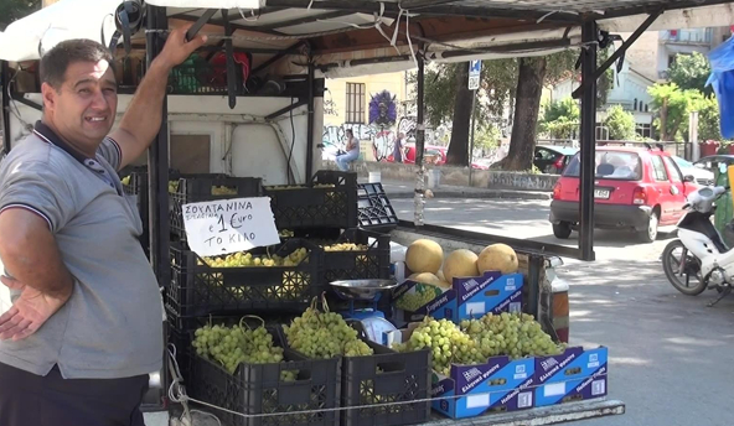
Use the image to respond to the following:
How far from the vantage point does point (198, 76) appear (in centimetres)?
684

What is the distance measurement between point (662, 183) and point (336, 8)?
481 inches

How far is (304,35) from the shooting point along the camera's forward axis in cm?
684

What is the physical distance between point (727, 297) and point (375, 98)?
31393 millimetres

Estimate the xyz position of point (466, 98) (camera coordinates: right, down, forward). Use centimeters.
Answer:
(292, -336, 2642)

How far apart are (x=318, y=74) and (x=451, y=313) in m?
2.94

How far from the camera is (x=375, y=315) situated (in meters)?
5.19

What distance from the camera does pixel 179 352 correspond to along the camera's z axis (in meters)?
4.42

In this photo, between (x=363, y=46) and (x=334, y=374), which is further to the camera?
(x=363, y=46)

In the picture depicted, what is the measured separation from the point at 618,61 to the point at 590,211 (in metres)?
0.95

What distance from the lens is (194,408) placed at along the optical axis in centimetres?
416

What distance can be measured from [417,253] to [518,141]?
20.6 m

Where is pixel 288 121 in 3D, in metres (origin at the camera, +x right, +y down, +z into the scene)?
(-0.65, -0.75, 7.42)

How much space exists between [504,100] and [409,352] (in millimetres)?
26069

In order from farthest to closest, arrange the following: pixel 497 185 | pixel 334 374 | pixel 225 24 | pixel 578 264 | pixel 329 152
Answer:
pixel 329 152
pixel 497 185
pixel 578 264
pixel 225 24
pixel 334 374

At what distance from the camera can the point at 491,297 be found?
523 centimetres

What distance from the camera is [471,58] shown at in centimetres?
633

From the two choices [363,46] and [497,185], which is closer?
[363,46]

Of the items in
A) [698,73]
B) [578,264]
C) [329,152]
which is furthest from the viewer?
[698,73]

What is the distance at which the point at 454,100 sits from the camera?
27.8 meters

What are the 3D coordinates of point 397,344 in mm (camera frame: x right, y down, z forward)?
(160, 698, 4755)

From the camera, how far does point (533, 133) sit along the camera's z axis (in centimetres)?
2582

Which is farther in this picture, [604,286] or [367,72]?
[604,286]
